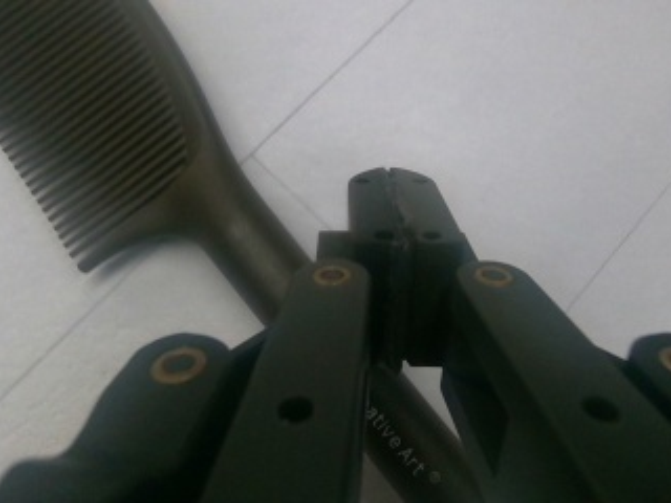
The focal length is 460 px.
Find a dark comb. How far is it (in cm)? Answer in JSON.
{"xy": [68, 70], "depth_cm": 11.6}
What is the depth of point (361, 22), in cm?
12.8
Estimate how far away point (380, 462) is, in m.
0.095
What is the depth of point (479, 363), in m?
0.071
